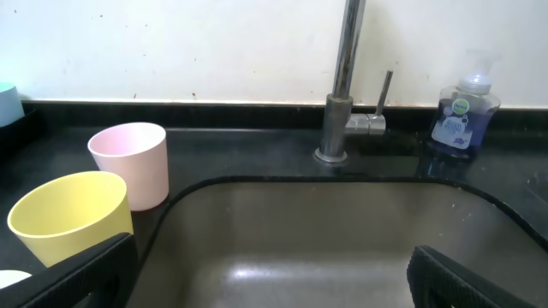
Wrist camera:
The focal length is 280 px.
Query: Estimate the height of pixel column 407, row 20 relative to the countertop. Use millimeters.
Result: 189 millimeters
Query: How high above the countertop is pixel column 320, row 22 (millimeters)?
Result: 181 millimeters
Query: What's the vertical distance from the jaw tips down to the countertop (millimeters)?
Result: 158 millimeters
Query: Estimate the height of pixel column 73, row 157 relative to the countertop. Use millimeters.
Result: 0 millimeters
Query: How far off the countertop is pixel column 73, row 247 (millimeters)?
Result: 74 millimeters
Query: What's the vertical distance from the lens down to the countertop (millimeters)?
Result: 237 millimeters
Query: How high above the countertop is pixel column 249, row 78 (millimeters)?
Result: 91 millimeters
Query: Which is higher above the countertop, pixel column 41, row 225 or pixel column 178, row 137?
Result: pixel column 41, row 225
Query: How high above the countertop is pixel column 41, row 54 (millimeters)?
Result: 123 millimeters
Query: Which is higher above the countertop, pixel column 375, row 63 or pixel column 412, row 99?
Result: pixel column 375, row 63
